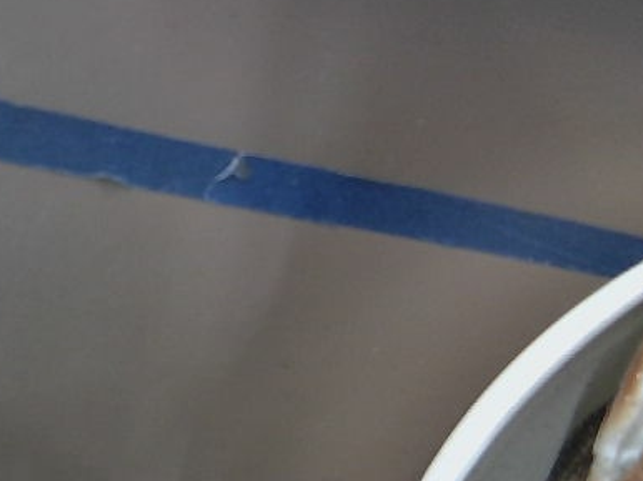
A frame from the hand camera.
- point (x=510, y=240) distance from lens (mm): 160
- point (x=377, y=167) distance from lens (mm): 148
- point (x=325, y=227) distance from lens (mm): 147
- point (x=230, y=363) distance from lens (mm): 148
